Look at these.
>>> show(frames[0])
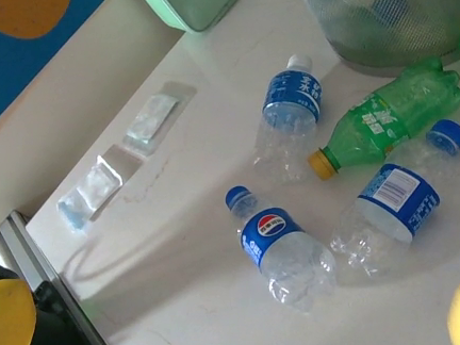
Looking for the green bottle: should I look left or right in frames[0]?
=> Right.
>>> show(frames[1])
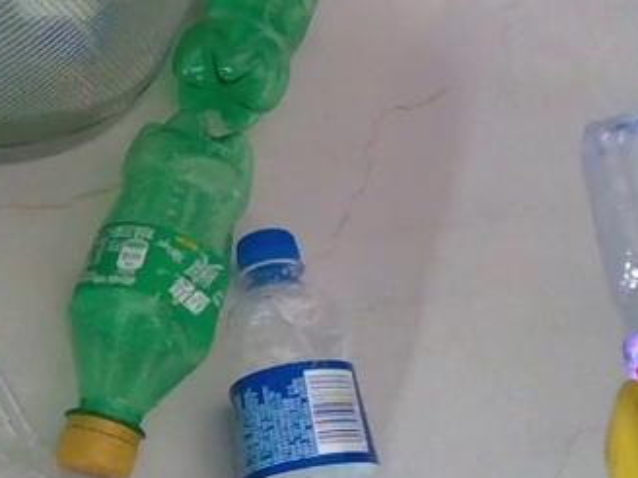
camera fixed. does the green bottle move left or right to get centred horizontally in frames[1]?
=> Right.
